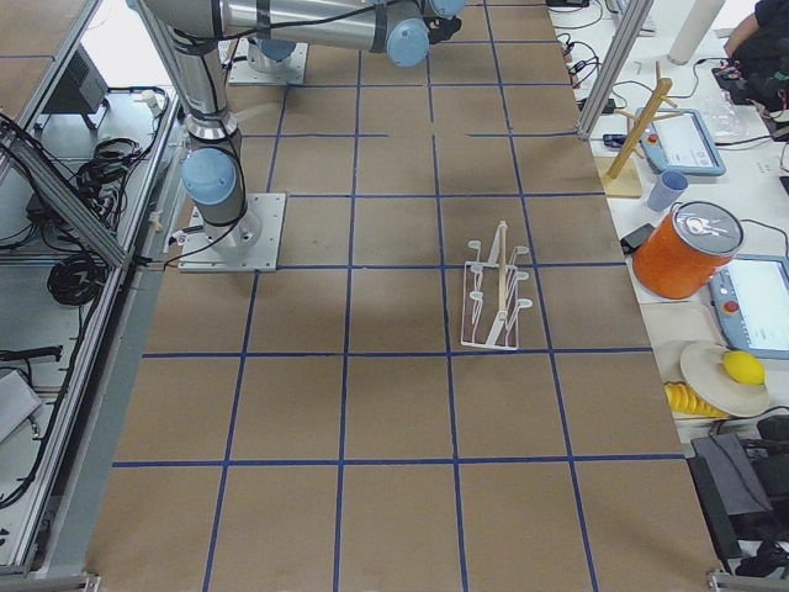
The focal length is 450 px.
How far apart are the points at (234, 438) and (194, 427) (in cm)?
9.4
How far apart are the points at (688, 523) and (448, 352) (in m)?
0.57
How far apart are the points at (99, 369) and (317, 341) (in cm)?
131.9
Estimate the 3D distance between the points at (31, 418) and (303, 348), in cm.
126.3
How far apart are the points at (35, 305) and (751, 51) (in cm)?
307.5
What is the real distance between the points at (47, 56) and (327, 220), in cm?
122.8
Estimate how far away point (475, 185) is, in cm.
131.2
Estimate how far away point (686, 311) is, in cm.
119.2
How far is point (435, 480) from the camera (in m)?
0.93
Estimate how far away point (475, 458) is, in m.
0.95
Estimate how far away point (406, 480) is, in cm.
92.7
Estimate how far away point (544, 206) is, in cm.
127.2
